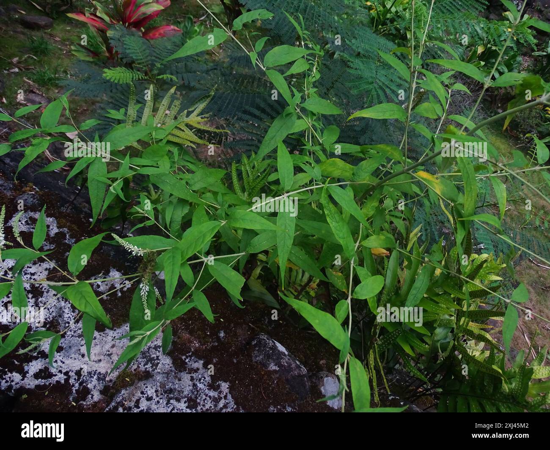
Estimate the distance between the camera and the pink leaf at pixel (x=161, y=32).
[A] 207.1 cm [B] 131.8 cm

[B]

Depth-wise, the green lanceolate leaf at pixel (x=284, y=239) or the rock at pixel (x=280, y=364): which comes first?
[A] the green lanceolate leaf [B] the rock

[A]

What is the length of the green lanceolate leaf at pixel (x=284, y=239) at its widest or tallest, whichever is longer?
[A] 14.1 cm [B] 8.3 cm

[B]

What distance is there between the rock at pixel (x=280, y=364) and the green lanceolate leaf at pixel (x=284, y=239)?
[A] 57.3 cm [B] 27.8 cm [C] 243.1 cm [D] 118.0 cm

[B]

